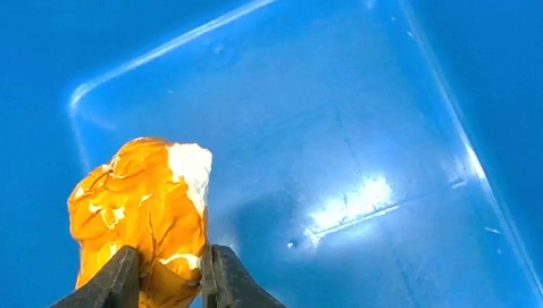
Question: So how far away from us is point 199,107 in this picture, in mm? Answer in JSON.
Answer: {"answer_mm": 337}

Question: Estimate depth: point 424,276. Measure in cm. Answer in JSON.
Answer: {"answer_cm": 30.1}

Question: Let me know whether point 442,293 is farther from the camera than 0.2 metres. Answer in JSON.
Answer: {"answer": true}

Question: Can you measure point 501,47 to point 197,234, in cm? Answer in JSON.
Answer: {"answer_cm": 20.0}

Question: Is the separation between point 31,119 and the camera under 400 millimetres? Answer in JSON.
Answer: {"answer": true}

